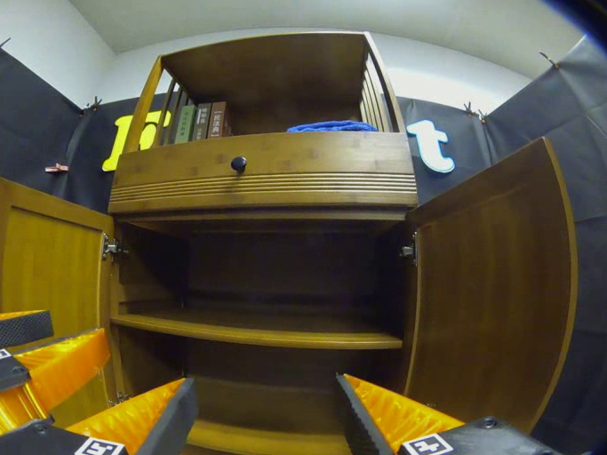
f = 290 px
Of the bare shelf at pixel (260, 330) and the spot at (22, 287), the more remote from the camera is the bare shelf at pixel (260, 330).
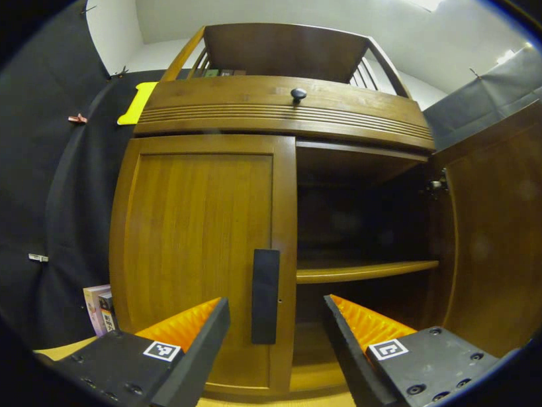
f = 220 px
Of the shoe cabinet at pixel (282, 109) and the spot at (254, 335), the more remote from the camera is the shoe cabinet at pixel (282, 109).
